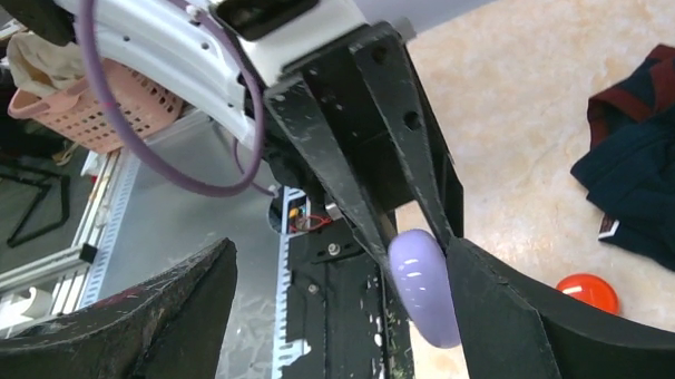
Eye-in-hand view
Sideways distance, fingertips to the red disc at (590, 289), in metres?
My estimate is 0.193 m to the right.
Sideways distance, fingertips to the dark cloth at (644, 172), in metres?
My estimate is 0.241 m to the right.
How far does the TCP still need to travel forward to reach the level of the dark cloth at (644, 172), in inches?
Around 6.2 in forward.
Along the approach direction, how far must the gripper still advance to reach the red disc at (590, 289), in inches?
3.2 in in the pointing direction.
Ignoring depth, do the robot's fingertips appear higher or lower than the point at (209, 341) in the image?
In the image, the robot's fingertips appear higher than the point at (209, 341).
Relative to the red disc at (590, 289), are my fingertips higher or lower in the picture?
In the picture, the fingertips appear higher than the red disc at (590, 289).
